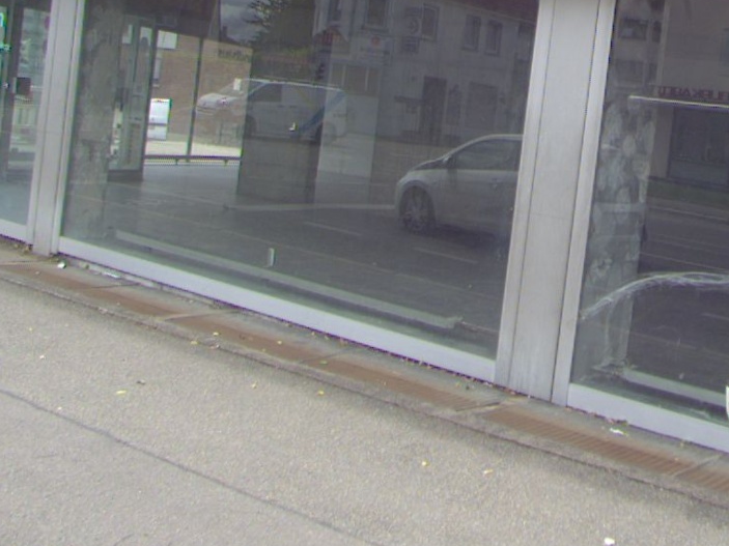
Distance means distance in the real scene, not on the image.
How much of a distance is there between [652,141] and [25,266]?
5.10 meters

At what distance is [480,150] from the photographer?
12414 mm

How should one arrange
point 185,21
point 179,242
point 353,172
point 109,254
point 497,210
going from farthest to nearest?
point 353,172 > point 185,21 > point 497,210 > point 179,242 > point 109,254

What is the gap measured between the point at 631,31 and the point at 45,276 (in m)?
4.86

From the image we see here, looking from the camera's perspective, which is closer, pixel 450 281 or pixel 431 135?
pixel 450 281

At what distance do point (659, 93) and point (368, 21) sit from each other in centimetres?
758

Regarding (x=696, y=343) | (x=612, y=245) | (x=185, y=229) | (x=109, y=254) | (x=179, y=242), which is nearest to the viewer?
(x=612, y=245)

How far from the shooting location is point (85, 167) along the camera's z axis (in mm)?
8982

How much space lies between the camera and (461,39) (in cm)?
1242

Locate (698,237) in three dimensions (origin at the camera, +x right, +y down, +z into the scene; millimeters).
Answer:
(5155, -479, 15287)

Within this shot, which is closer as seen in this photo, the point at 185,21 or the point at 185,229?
the point at 185,229

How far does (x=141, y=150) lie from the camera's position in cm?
1440

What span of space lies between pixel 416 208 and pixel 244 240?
348cm

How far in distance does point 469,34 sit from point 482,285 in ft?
15.1

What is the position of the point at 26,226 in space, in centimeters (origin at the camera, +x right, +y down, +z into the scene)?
(-275, -41, 933)

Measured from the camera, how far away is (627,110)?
5560mm

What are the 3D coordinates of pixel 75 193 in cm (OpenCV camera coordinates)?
(-229, -65, 895)

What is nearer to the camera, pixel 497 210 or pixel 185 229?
pixel 185 229

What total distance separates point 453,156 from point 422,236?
139 centimetres

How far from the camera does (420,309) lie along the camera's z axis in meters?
7.35

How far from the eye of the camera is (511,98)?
12.2m

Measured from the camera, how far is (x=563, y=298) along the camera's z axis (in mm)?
5573

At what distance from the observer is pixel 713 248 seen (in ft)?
45.9
